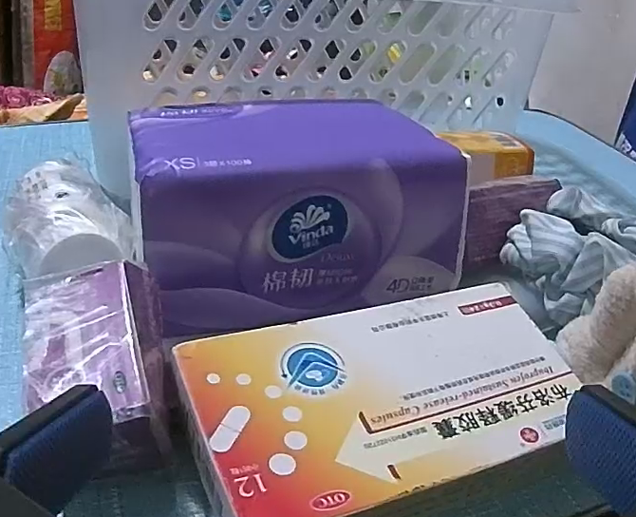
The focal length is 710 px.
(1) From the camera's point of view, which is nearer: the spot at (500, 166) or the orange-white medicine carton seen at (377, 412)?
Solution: The orange-white medicine carton seen at (377, 412) is closer to the camera.
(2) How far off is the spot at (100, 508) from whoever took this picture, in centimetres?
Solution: I'd estimate 19.2 centimetres.
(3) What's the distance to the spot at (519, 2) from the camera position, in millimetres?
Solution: Around 339 millimetres.
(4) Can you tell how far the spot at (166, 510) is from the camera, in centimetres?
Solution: Its depth is about 19.4 centimetres.
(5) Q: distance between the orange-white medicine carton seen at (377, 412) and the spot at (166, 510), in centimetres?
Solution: About 6.8 centimetres.
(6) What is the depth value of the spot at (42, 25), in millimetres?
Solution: It's about 2361 millimetres away.
